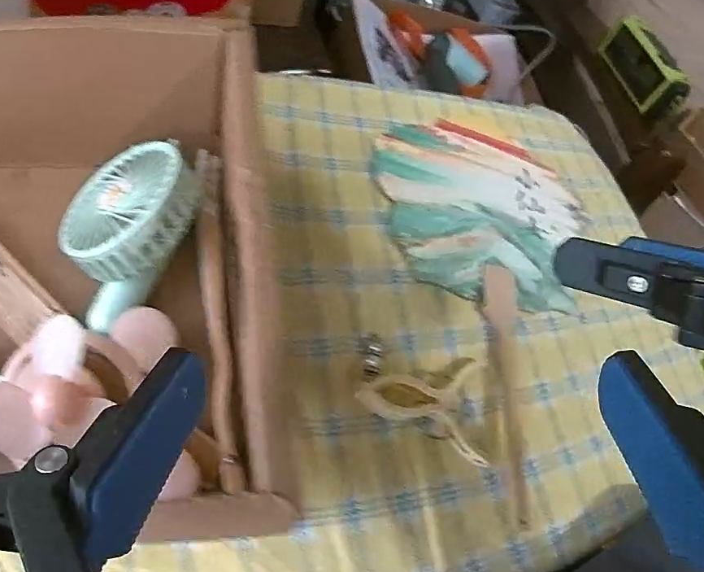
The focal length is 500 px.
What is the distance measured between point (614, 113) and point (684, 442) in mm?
716

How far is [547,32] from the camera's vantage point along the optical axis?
80.6 cm

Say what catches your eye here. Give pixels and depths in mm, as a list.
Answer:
- green handheld fan (129, 210): 243 mm
- open cardboard box (241, 210): 194 mm
- painted round fan (471, 210): 390 mm
- yellow checked tablecloth (323, 194): 358 mm
- cream clip (413, 397): 298 mm
- pink fan (54, 373): 203 mm

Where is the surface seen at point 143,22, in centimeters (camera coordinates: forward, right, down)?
(23.2, -11.9, -14.0)

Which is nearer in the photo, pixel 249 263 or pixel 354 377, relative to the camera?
pixel 249 263

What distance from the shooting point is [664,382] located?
360mm

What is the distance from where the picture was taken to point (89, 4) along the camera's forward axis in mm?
511

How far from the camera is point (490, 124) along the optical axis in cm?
45.6

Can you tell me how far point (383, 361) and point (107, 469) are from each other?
242 millimetres

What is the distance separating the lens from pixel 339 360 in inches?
11.81

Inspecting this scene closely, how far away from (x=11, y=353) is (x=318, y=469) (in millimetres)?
187

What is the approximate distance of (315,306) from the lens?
1.027 feet

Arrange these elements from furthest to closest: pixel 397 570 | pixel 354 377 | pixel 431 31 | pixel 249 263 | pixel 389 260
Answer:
pixel 431 31
pixel 389 260
pixel 354 377
pixel 397 570
pixel 249 263

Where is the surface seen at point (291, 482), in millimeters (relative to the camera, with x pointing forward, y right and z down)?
(157, -21, 65)

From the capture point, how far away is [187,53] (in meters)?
0.249

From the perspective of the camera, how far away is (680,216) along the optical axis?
800 millimetres

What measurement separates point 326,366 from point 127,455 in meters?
0.218

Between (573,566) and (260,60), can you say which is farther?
(260,60)
